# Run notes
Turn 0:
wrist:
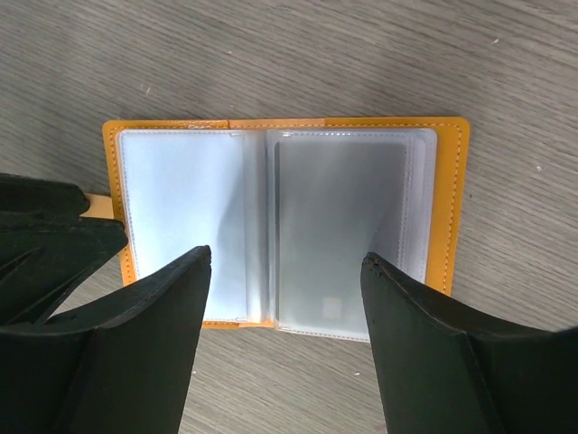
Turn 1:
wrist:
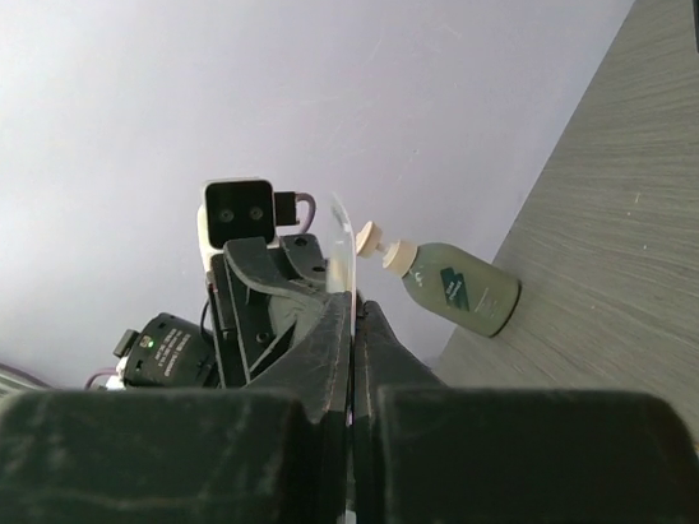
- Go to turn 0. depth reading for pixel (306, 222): 16 cm
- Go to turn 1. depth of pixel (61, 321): 78 cm
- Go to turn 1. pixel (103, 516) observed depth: 3 cm
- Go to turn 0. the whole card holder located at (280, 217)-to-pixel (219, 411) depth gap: 5 cm
